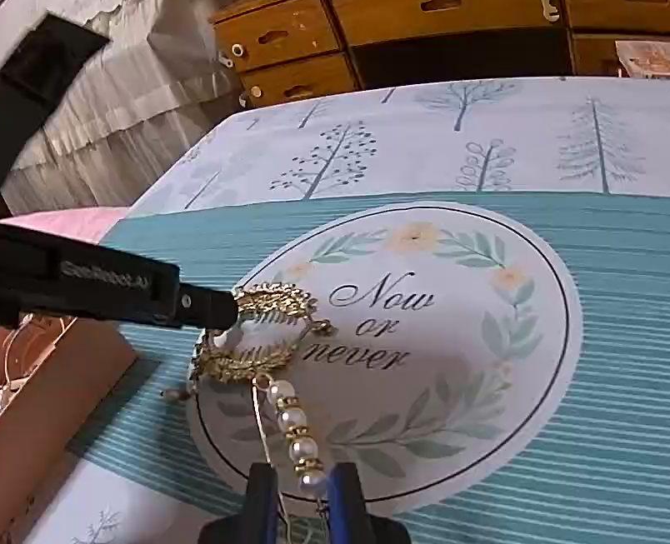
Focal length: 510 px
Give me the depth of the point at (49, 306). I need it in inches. About 5.3 in from the camera.
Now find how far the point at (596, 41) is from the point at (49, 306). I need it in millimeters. It comes to 1028 mm.
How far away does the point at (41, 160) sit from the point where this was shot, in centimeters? The camera is 172.6 cm from the point at (41, 160).
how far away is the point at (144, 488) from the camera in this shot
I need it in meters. Roughly 0.215 m.
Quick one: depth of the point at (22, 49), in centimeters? Somewhere near 13.9 cm.
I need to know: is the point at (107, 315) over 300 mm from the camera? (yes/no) no
